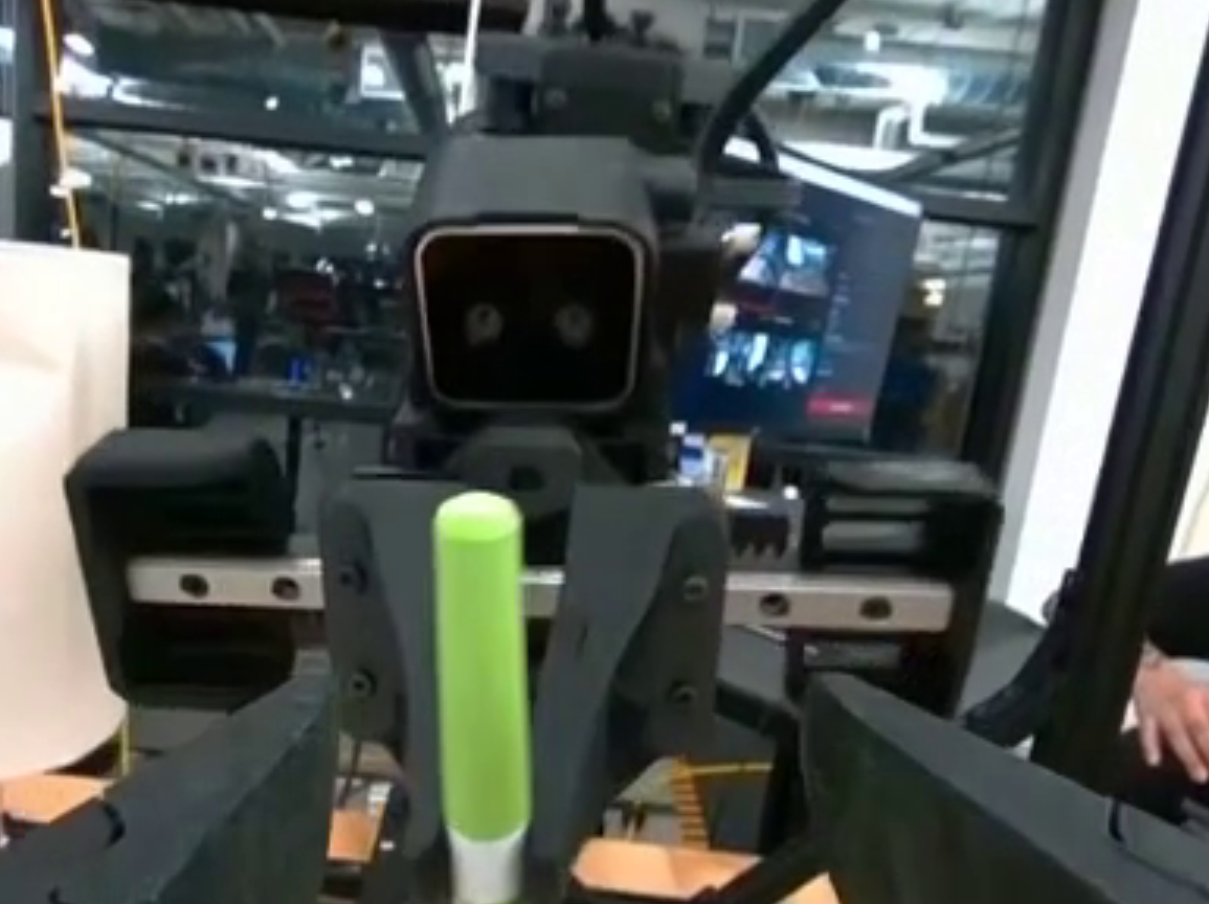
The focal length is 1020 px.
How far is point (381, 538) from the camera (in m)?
0.199
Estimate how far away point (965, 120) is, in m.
3.122
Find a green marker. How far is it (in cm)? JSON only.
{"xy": [482, 626], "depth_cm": 12.6}
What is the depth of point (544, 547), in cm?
20.6
